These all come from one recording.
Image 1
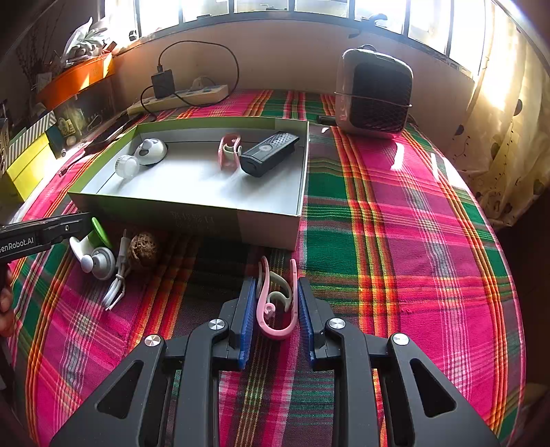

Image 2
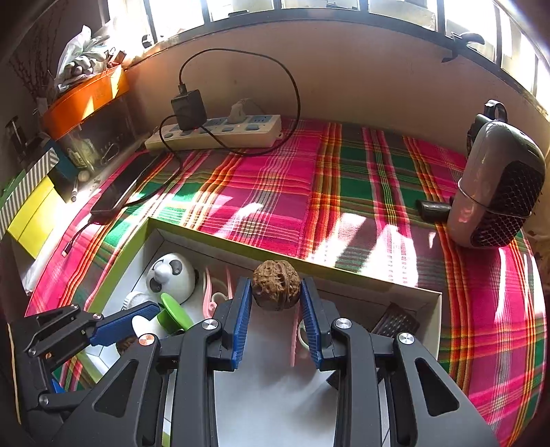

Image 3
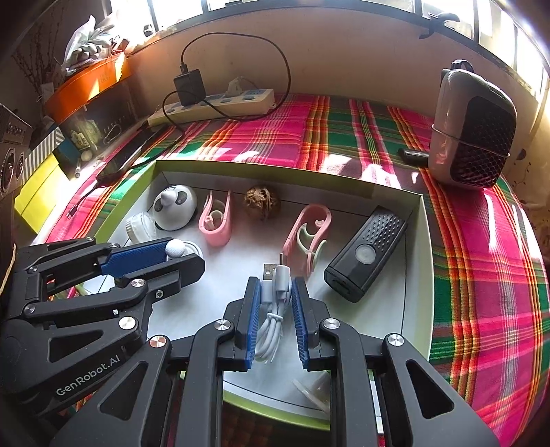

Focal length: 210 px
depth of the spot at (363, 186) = 13.7cm.
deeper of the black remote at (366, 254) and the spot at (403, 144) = The spot at (403, 144).
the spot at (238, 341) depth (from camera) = 7.2cm.
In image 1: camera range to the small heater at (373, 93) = 21.3cm.
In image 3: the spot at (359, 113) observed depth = 29.0cm.
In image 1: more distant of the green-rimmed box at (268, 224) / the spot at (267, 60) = The spot at (267, 60).
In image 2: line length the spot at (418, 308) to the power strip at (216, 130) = 34.1cm.
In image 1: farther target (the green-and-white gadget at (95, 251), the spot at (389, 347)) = The green-and-white gadget at (95, 251).
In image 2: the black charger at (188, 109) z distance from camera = 28.8cm.
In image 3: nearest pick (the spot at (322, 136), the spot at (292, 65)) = The spot at (322, 136).
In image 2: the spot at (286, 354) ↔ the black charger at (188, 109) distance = 36.0cm.
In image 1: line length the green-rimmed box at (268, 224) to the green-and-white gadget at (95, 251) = 13.6cm.
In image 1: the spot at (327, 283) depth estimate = 13.2cm.
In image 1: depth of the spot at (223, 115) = 31.4cm.
